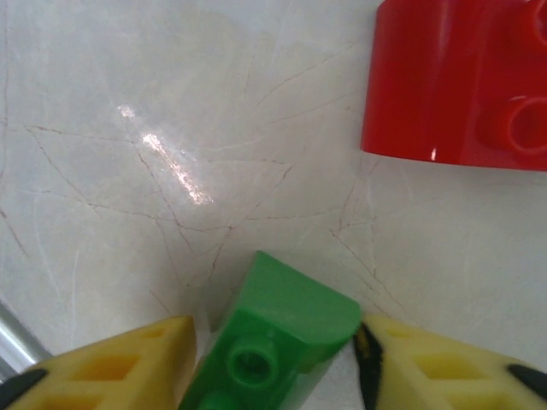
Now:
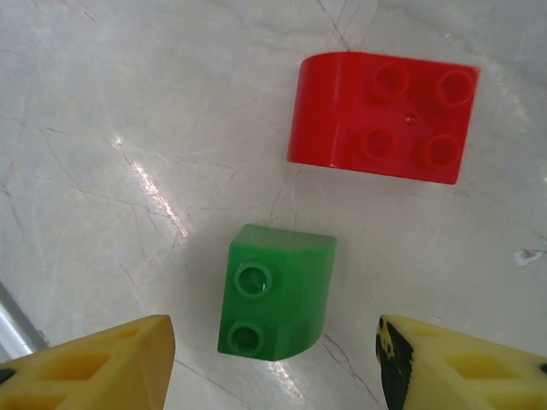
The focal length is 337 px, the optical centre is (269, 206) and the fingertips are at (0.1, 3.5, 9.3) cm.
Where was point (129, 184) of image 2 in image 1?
[150, 193]
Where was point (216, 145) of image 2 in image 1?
[261, 134]
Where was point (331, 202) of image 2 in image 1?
[424, 201]
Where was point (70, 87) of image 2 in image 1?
[58, 68]
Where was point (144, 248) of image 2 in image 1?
[177, 271]
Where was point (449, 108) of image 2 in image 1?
out of view
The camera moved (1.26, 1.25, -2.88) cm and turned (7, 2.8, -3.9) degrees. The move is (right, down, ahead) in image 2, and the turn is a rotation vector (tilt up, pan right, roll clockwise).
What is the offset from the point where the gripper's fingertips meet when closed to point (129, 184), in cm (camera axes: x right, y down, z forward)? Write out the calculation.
Match in image 1: (150, 193)
Lens distortion: small
Corrected for the turn = (150, 193) rotated by (-7, -2.8, 3.9) degrees = (131, 226)
Parallax in y = 226 - 184 = 42 px
Pixels from centre = 226 - 206 = 20 px
Depth = (focal length * move down - pixels from centre * move ahead) / parallax = (337 * 1.25 - 20 * (-2.88)) / 42 = (421.25 - (-57.6)) / 42 = 478.85 / 42 = 11.4 cm
Right of the camera = (x - centre x) * depth / focal length = (129 - 269) * 11.4 / 337 = -4.7 cm
Down from the camera = (y - centre y) * depth / focal length = (184 - 206) * 11.4 / 337 = -0.7 cm
From the fingertips = (right, down, depth) - fingertips = (-4.7, -0.7, 11.4) - (0.1, 3.5, 9.3) = (-4.8, -4.2, 2.1) cm
Between the fingers? no
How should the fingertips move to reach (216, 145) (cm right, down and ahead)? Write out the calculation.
Match in image 1: (261, 134)
Lens distortion: small
Corrected for the turn = (261, 134) rotated by (-7, -2.8, 3.9) degrees = (248, 175)
Parallax in x = 248 - 216 = 32 px
Pixels from centre = 248 - 269 = -21 px
Depth = (focal length * move right - pixels from centre * move ahead) / parallax = (337 * 1.26 - (-21) * (-2.88)) / 32 = (424.62 - 60.48) / 32 = 364.14 / 32 = 11.4 cm
Right of the camera = (x - centre x) * depth / focal length = (216 - 269) * 11.4 / 337 = -1.8 cm
Down from the camera = (y - centre y) * depth / focal length = (145 - 206) * 11.4 / 337 = -2.1 cm
From the fingertips = (right, down, depth) - fingertips = (-1.8, -2.1, 11.4) - (0.1, 3.5, 9.3) = (-1.9, -5.6, 2.1) cm
Between the fingers? no
